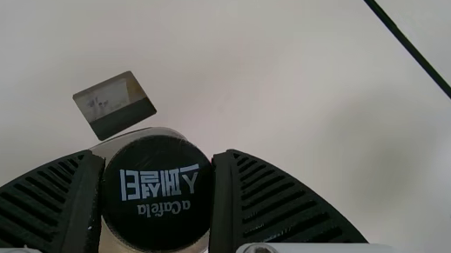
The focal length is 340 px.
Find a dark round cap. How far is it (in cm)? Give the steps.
Pixel: (158, 180)
Edge pixels: (156, 136), (156, 252)
Size in pixels = 252 − 136 = 116 px
True size ≈ 3.8 cm
Distance from the camera = focal length × true size / size in pixels = 340 × 3.8 / 116 = 11.1 cm
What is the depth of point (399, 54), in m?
0.45
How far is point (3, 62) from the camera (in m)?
0.30
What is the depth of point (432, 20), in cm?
49.4
